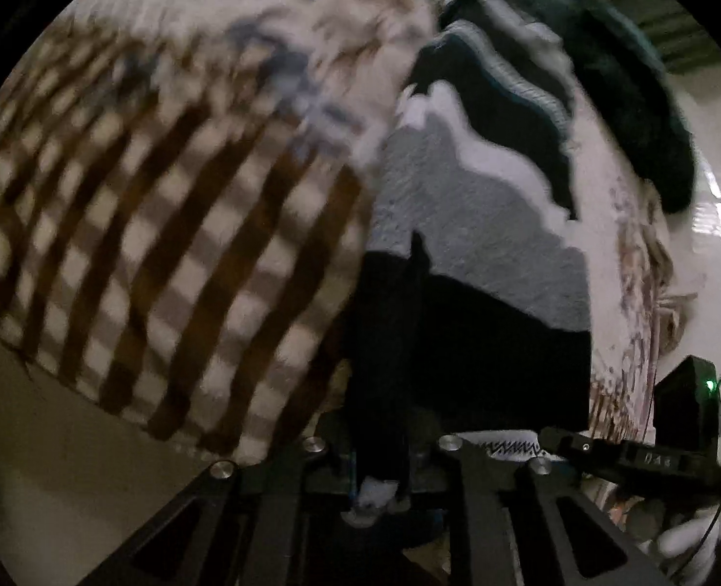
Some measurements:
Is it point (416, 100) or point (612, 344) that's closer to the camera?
point (416, 100)

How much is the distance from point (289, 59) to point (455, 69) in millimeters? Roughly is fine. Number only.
121

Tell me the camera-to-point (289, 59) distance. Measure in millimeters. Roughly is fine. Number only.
134

